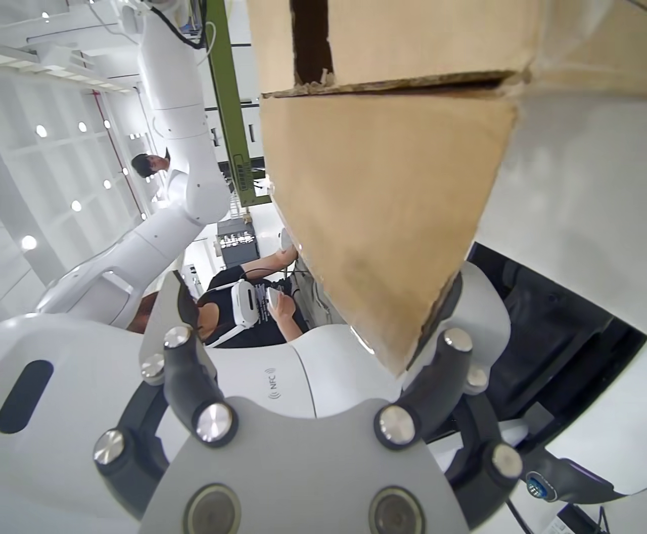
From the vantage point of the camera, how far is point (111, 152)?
554.8 centimetres

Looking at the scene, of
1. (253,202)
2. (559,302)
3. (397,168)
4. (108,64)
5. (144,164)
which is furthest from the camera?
(108,64)

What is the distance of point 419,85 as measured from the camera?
7.7 centimetres

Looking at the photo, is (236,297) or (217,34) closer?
(217,34)

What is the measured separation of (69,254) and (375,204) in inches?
238.71

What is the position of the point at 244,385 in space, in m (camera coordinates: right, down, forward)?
(-0.073, 0.135, 0.253)

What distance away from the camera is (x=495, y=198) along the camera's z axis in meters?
0.209

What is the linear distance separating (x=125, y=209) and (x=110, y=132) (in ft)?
6.079

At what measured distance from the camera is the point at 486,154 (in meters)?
0.063

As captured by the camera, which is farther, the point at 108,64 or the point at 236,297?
the point at 108,64

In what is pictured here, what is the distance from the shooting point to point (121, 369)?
22.5 centimetres

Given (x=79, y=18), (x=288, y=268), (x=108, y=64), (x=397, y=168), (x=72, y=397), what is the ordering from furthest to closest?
(x=108, y=64) > (x=79, y=18) > (x=288, y=268) > (x=72, y=397) > (x=397, y=168)

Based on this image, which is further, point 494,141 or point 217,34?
point 217,34

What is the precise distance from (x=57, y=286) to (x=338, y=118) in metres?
0.489

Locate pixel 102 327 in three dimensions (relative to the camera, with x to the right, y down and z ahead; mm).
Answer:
(-253, 83, 277)

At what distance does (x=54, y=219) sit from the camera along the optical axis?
3959 millimetres

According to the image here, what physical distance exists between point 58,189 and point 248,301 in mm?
5717

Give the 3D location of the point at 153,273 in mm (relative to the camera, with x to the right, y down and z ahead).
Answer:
(-292, 28, 432)

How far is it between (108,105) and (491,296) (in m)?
7.890

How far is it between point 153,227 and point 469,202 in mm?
495

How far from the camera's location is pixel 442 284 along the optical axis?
86mm

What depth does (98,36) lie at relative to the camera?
3693 mm

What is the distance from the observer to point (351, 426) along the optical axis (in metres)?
0.054
